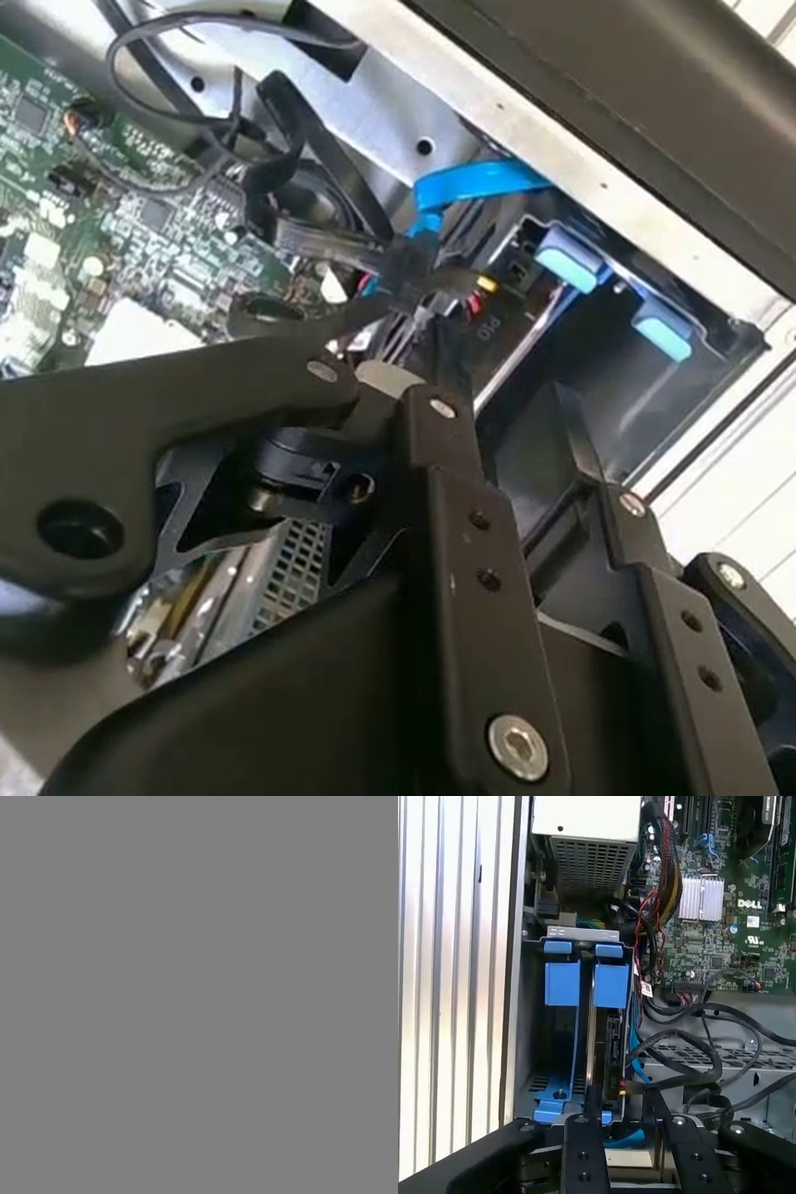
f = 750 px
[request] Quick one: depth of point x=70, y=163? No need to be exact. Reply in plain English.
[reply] Maybe 33cm.
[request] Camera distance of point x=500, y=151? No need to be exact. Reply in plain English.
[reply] Around 18cm.
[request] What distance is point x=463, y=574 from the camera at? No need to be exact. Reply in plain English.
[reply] The depth is 8cm.
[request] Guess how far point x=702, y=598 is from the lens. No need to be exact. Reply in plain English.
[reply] Roughly 10cm from the viewpoint.
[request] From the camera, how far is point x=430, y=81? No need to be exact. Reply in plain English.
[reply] That's 15cm.
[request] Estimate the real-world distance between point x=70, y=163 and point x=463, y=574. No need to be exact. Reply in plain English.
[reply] I'd say 31cm.
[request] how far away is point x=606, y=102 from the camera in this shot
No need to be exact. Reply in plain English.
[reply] Approximately 15cm.
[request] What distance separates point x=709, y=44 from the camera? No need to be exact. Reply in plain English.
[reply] It's roughly 15cm from the lens.
